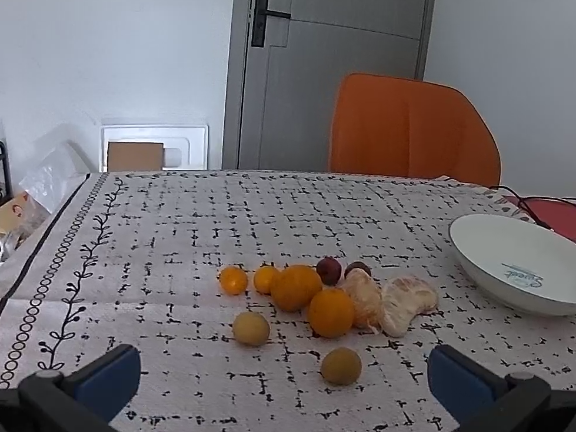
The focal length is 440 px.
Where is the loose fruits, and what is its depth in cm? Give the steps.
Pixel: (315, 302)
Edges: (331, 287), (331, 338)
Size in the image = 338 - 287 = 51 px
Actual size: about 4.0 cm
Distance from the camera = focal length * actual size / size in the image = 440 * 4.0 / 51 = 34.5 cm
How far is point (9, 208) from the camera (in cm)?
155.7
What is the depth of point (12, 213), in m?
1.552
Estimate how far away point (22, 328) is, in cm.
29.9
